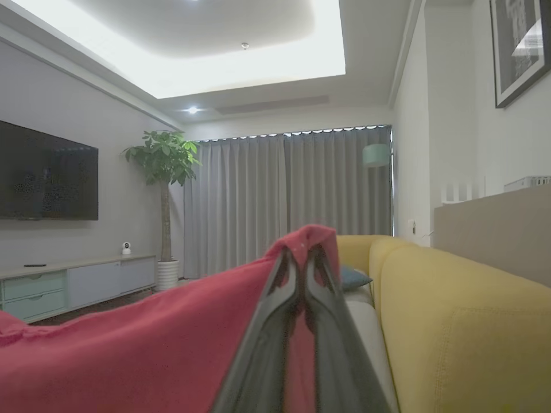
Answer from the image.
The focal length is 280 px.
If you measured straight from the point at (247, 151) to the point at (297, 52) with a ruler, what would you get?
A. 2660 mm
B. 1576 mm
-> B. 1576 mm
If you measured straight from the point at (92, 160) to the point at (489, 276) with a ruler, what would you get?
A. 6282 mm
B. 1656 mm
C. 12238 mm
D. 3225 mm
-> D. 3225 mm
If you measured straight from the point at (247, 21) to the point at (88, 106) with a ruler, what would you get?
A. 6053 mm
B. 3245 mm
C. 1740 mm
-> C. 1740 mm
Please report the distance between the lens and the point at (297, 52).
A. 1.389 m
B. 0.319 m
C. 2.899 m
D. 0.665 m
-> C. 2.899 m
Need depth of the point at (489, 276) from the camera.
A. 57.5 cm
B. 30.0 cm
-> A. 57.5 cm
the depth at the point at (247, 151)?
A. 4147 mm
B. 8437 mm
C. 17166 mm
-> A. 4147 mm
